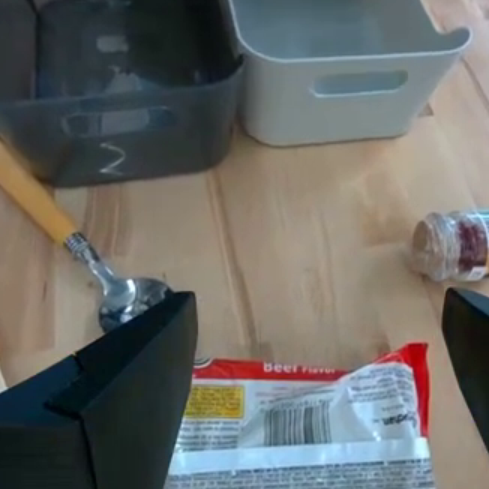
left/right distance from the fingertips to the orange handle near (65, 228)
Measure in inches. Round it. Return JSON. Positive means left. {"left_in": 5}
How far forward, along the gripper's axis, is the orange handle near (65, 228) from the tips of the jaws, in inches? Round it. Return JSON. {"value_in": 6}
